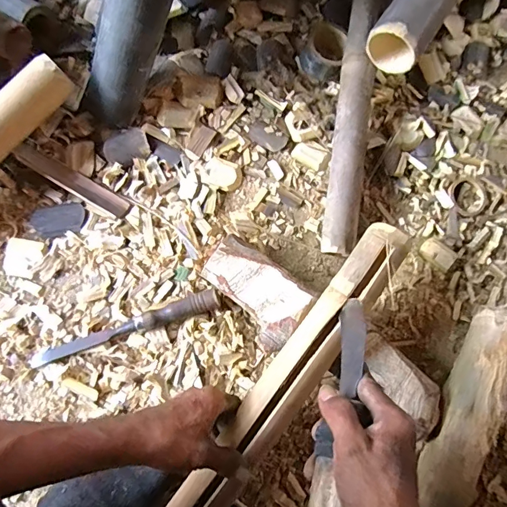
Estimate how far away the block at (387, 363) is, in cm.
52.4
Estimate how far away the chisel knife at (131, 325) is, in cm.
53.1
